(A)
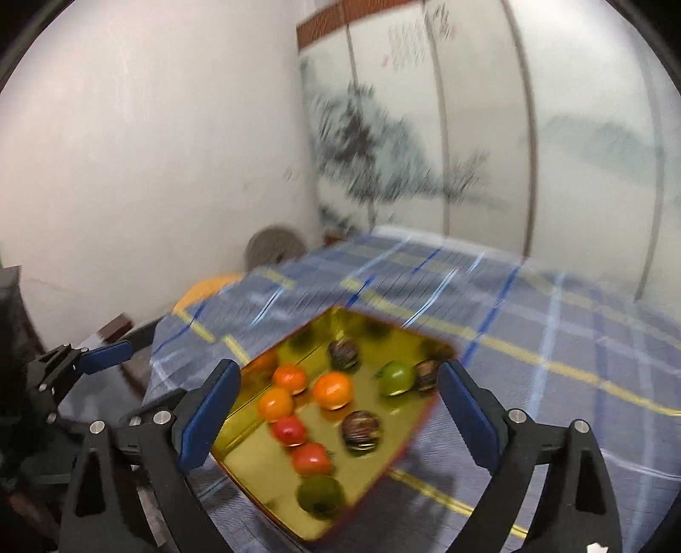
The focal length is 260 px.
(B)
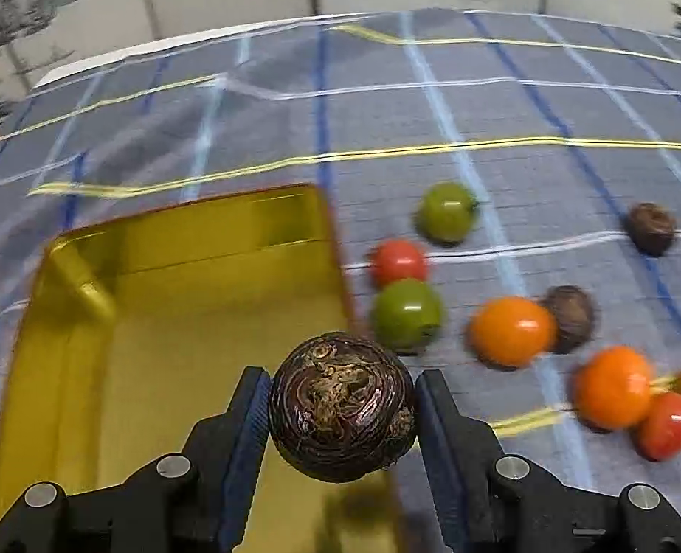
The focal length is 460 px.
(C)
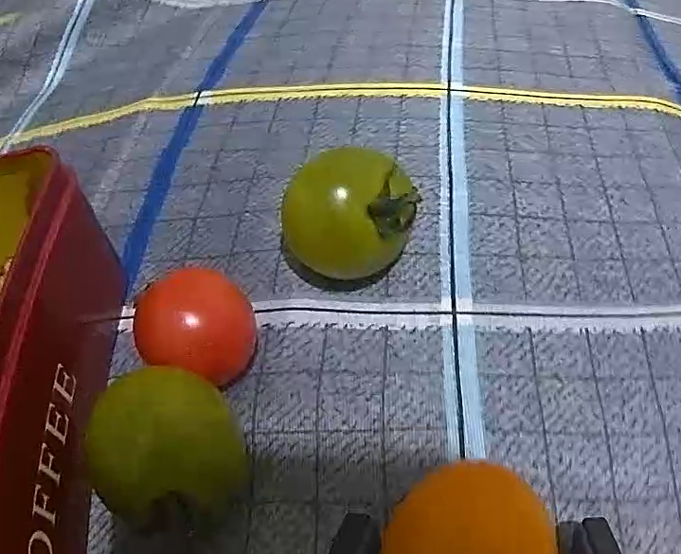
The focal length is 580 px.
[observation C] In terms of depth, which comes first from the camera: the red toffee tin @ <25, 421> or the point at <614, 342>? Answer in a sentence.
Looking at the red toffee tin @ <25, 421> and the point at <614, 342>, the camera sits closer to the red toffee tin @ <25, 421>.

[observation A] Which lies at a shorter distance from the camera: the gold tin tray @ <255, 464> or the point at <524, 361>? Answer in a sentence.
Between the gold tin tray @ <255, 464> and the point at <524, 361>, the one that comes first in depth is the gold tin tray @ <255, 464>.

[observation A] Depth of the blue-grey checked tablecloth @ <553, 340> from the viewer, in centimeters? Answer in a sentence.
The blue-grey checked tablecloth @ <553, 340> appears at a camera distance of 28.1 centimetres.

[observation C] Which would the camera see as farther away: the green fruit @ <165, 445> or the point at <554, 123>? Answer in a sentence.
Between the point at <554, 123> and the green fruit @ <165, 445>, the one that lies farther from the camera is the point at <554, 123>.

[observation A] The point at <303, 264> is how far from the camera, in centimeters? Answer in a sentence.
The point at <303, 264> has a depth from the camera of 60.8 centimetres.

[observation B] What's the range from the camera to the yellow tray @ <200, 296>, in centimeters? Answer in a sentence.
From the lens, the yellow tray @ <200, 296> is about 26.1 centimetres away.

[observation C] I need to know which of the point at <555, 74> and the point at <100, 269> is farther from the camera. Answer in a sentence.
Checking the point at <555, 74> against the point at <100, 269>, the farther from the camera turns out to be the point at <555, 74>.

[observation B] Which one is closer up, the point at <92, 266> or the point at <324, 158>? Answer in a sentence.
Between the point at <92, 266> and the point at <324, 158>, the one that comes first in depth is the point at <92, 266>.

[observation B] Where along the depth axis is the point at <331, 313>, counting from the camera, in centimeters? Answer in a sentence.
The camera sees the point at <331, 313> at a depth of 24.9 centimetres.

